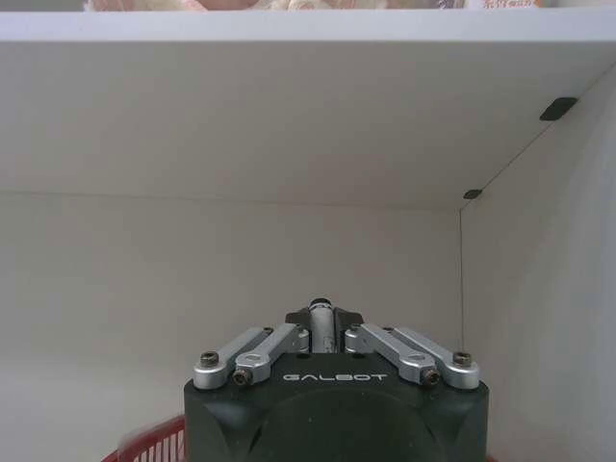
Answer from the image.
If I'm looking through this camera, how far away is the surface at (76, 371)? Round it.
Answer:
~0.37 m
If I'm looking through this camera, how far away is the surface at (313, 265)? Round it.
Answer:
~0.37 m
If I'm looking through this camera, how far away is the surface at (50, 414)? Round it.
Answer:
~0.36 m
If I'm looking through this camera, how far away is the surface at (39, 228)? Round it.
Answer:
~0.40 m
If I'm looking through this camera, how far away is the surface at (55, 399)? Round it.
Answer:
~0.37 m
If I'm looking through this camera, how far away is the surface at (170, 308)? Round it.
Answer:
~0.37 m
